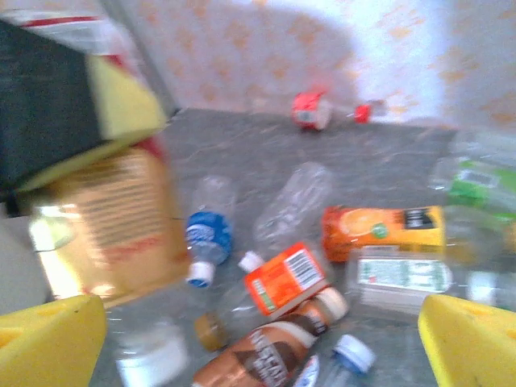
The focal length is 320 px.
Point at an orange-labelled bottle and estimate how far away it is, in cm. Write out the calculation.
Pixel: (286, 279)
Edge pixels: (199, 338), (324, 256)
Size in the image = √((324 − 199)² + (338 − 256)²) = 149 px
Real size ≈ 15.5 cm
Distance = focal length × real size / size in the image = 320 × 15.5 / 149 = 33.3 cm
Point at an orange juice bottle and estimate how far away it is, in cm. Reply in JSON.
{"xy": [383, 230], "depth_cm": 33.1}
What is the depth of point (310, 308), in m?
0.32
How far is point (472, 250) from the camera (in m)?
0.30
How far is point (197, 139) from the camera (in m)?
0.68
